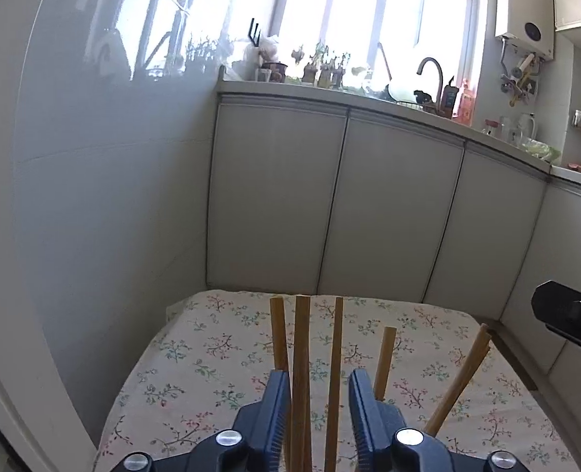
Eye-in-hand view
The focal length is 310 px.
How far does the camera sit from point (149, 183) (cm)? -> 59.0cm
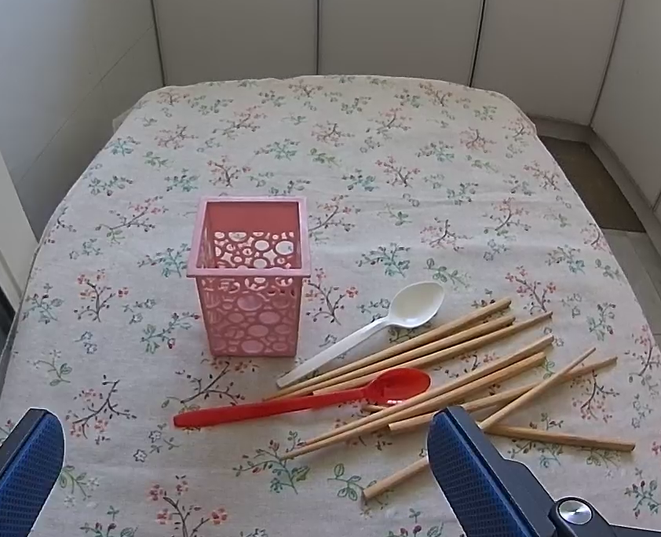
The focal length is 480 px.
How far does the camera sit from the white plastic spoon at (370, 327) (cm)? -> 38.3cm
